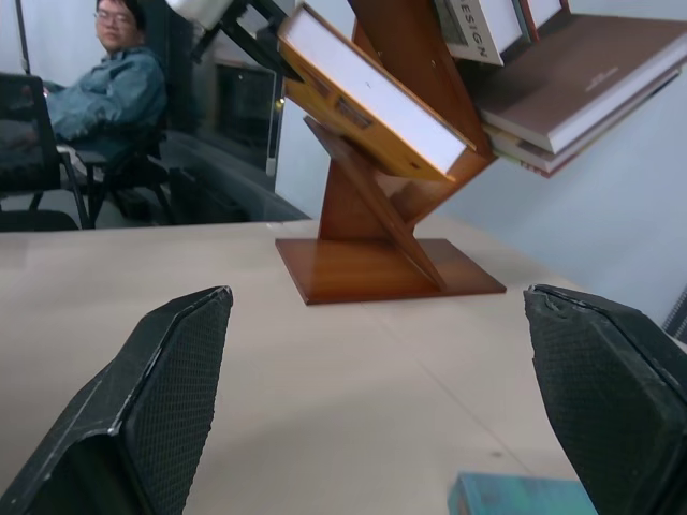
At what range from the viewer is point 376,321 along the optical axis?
1.609ft

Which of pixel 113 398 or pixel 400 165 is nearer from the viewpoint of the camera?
pixel 113 398

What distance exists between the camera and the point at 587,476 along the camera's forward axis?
75 millimetres

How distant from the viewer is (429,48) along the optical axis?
1.508 feet

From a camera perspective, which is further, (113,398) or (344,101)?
(344,101)

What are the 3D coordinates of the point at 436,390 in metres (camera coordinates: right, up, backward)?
(0.092, -0.124, -0.395)

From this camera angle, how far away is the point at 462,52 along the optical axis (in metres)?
0.426

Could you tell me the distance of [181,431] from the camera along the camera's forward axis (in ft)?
0.237

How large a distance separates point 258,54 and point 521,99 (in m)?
0.275

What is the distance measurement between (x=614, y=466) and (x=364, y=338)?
1.283ft

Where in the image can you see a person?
(108, 87)

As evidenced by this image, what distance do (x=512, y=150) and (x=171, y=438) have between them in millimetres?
474

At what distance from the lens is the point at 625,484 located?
2.58 inches

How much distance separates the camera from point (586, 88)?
409mm

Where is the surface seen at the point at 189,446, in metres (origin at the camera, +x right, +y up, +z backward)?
(-0.026, -0.034, -0.075)

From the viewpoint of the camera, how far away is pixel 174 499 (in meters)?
0.069

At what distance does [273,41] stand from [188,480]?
1.221 feet

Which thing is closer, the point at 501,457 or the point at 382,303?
the point at 501,457
